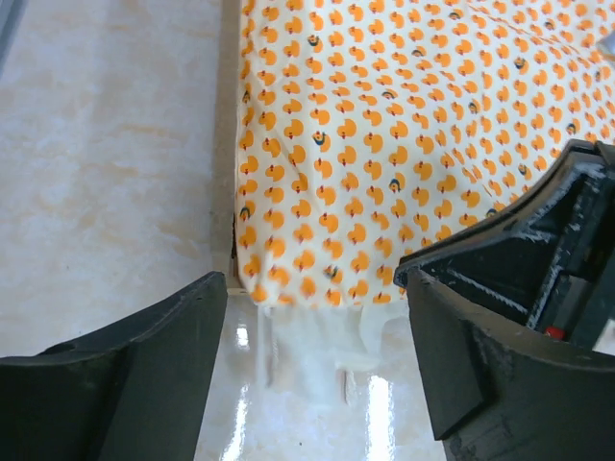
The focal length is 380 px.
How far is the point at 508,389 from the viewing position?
0.067 meters

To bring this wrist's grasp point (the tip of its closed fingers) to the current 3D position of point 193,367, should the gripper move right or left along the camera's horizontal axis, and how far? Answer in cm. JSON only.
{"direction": "left", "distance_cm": 3.5}

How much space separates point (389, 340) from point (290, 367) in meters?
0.111

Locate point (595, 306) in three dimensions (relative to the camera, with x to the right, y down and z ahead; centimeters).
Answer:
(12.2, 3.3, 16.0)

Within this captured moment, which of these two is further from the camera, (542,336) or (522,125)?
(522,125)

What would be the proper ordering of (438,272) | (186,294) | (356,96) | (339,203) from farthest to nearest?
(356,96)
(339,203)
(438,272)
(186,294)

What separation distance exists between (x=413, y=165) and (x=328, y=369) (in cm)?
21.9

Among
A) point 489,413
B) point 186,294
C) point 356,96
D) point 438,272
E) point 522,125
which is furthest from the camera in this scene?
point 522,125

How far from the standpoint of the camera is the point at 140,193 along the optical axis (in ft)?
1.270

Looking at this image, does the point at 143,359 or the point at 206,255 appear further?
the point at 206,255

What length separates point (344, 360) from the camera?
366 millimetres

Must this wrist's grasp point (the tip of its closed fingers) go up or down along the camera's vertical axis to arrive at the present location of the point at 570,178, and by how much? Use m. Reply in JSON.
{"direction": "up", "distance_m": 0.042}

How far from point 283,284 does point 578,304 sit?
0.577 feet

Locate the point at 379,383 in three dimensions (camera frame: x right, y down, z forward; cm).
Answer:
(7.0, 16.0, 39.2)

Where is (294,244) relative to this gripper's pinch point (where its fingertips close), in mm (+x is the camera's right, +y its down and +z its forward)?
(-14, -9, 125)

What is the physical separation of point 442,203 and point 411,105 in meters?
0.091

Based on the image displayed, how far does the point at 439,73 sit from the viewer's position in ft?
1.184

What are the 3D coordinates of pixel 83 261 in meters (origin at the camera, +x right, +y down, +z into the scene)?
(-0.221, 0.029, 0.358)

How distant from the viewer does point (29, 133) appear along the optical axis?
37.7 cm

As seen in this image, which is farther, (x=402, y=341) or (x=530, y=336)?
(x=402, y=341)

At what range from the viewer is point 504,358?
0.070m

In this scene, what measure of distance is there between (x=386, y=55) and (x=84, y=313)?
376 millimetres

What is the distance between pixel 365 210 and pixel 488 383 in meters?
0.224

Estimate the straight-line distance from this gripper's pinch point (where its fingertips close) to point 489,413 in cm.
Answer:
8.4

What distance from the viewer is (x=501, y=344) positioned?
7.5 centimetres

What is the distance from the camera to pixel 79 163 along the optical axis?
0.380 m

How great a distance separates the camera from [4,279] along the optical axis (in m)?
0.339
